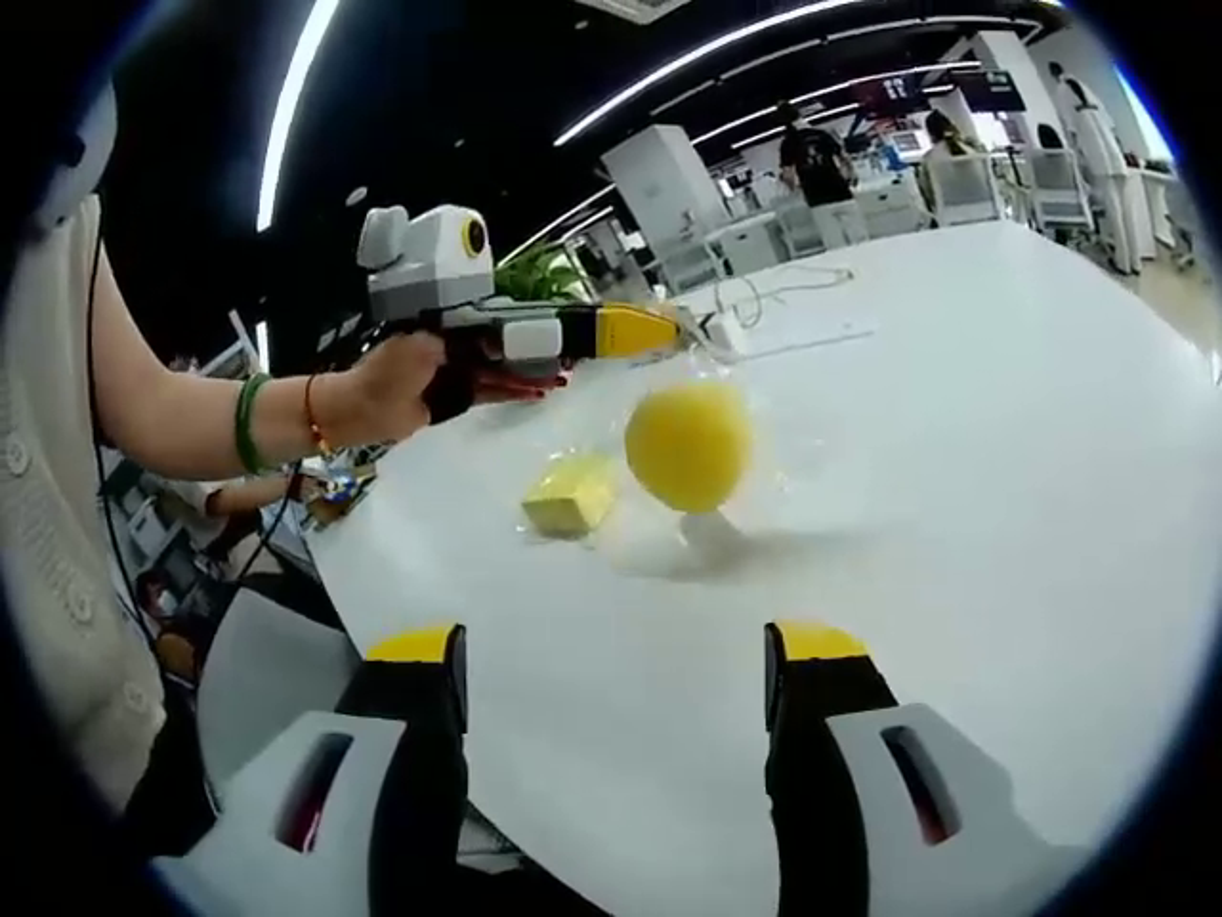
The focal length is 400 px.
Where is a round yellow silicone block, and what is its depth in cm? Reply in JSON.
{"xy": [690, 430], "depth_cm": 23.7}
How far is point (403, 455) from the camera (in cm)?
136.3
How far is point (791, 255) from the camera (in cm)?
266.6
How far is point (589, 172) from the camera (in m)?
4.669
